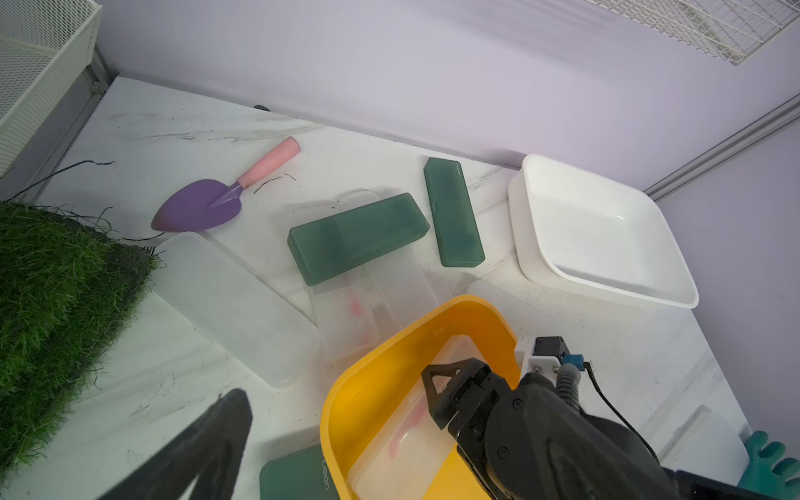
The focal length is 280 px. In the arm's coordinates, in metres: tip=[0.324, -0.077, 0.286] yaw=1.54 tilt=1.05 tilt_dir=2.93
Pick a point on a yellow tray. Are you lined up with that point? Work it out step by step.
Yellow tray: pixel (371, 388)
Spot straight below the gripper: (329, 421)
Error right in the picture: about 0.050 m
Error up in the picture: about 0.034 m
Picture right, in the arm's axes = (cos(yaw), sin(yaw)) = (cos(1.54), sin(1.54)) = (0.031, 1.000)
Picture up, in the arm's axes = (-sin(yaw), cos(yaw)) = (-1.000, 0.031)
Move = error right * picture right + error up * picture up = 0.050 * (0.031, 1.000) + 0.034 * (-1.000, 0.031) = (-0.032, 0.051) m
New position = tip + move = (0.324, -0.077) + (-0.032, 0.051) = (0.292, -0.026) m
Length of the move = sqrt((-0.032)^2 + 0.051^2) = 0.060 m
Lined up (within 0.02 m)? 0.060 >= 0.02, so no
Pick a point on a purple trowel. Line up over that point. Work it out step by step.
Purple trowel: pixel (203, 205)
Spot straight below the gripper: (329, 421)
Error right in the picture: about -0.185 m
Error up in the picture: about 0.232 m
Picture right, in the arm's axes = (cos(yaw), sin(yaw)) = (cos(1.54), sin(1.54)) = (0.031, 1.000)
Picture up, in the arm's axes = (-sin(yaw), cos(yaw)) = (-1.000, 0.031)
Move = error right * picture right + error up * picture up = -0.185 * (0.031, 1.000) + 0.232 * (-1.000, 0.031) = (-0.238, -0.178) m
New position = tip + move = (0.324, -0.077) + (-0.238, -0.178) = (0.086, -0.255) m
Length of the move = sqrt((-0.238)^2 + (-0.178)^2) = 0.297 m
Lined up to begin with (within 0.02 m)? 0.297 >= 0.02, so no
